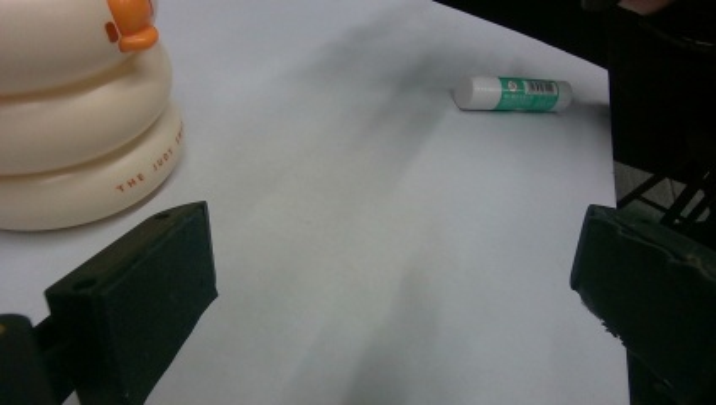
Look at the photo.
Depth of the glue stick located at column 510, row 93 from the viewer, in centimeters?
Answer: Approximately 28.1 cm.
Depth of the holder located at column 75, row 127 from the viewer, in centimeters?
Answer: Approximately 12.6 cm.
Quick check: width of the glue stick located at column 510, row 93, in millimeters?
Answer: I'd put it at 24 mm.
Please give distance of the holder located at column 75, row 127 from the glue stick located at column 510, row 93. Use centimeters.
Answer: My estimate is 27.2 cm.
